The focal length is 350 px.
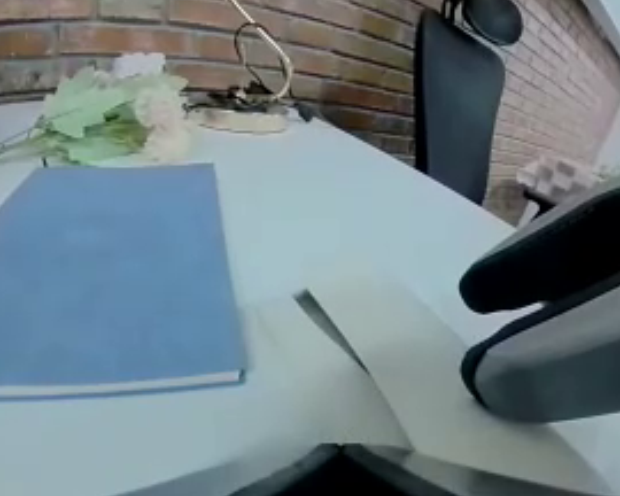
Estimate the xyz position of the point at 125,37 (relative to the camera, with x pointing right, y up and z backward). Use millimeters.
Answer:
(-329, 372, -538)

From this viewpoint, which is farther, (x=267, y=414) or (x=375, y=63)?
(x=375, y=63)

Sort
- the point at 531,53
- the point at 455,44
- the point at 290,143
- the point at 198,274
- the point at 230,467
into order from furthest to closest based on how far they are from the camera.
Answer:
the point at 531,53 → the point at 455,44 → the point at 290,143 → the point at 198,274 → the point at 230,467

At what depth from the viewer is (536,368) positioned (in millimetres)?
70

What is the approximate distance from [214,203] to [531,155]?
1.79m

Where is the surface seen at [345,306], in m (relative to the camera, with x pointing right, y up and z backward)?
(0.019, -0.031, -0.179)

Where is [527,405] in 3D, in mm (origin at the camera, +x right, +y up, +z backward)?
(56, -40, -74)

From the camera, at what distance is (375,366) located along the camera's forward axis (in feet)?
0.47

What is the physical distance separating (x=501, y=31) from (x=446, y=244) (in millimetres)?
831

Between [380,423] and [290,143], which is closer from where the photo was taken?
[380,423]

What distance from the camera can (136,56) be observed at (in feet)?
1.02

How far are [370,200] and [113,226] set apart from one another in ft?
0.72

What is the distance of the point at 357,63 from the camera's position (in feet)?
2.63

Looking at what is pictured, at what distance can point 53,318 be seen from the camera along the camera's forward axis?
0.419ft

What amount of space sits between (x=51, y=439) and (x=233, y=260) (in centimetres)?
12.9

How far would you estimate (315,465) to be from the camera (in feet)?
0.29

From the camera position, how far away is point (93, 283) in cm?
14.9

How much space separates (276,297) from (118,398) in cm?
9.0

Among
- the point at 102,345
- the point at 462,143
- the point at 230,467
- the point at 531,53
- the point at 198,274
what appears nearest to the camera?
the point at 230,467

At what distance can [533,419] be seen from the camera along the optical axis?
0.07 m

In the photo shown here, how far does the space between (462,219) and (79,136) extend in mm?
376

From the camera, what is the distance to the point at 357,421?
0.12 metres

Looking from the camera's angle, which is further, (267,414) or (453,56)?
(453,56)
